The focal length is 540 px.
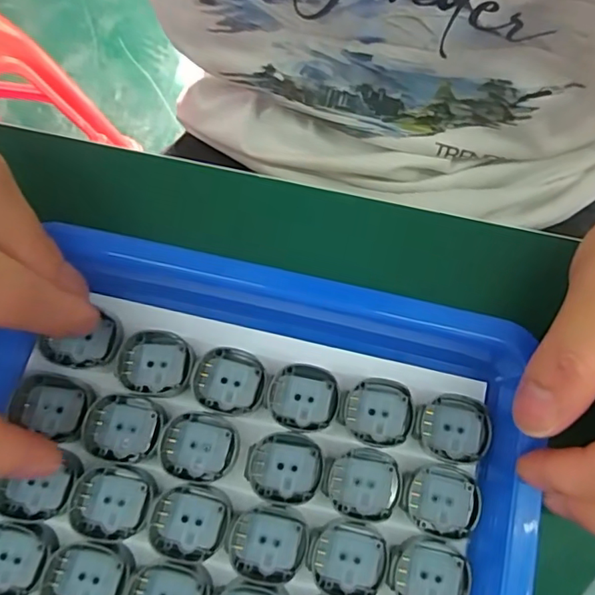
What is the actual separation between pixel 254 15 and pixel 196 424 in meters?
0.210

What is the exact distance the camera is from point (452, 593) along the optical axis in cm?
18.8

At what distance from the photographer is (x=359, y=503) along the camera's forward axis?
0.653ft

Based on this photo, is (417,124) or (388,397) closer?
(388,397)

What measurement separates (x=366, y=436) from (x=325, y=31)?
0.674ft

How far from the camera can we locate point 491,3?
8.86 inches

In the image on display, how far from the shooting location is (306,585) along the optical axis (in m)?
0.192

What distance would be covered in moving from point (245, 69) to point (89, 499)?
240 mm

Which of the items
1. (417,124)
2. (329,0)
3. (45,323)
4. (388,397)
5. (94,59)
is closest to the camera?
(45,323)

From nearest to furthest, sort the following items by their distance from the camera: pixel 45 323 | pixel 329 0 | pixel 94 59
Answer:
pixel 45 323 → pixel 329 0 → pixel 94 59

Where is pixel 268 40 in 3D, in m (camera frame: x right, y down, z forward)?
(-0.015, -0.143, 0.296)

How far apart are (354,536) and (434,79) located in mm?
229

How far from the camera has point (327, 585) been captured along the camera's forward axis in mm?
192

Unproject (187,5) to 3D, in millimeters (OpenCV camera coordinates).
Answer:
(-56, -154, 282)

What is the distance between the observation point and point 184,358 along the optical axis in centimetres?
21.8

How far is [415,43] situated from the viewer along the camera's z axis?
26.4 cm

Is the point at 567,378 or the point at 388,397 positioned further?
the point at 388,397

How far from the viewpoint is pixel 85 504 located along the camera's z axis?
8.14 inches

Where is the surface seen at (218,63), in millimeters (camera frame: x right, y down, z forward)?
(-46, -139, 319)

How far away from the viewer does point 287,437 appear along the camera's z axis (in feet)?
0.680

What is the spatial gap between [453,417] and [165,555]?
116mm

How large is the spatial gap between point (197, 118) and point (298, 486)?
10.98 inches

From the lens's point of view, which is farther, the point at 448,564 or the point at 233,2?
the point at 233,2
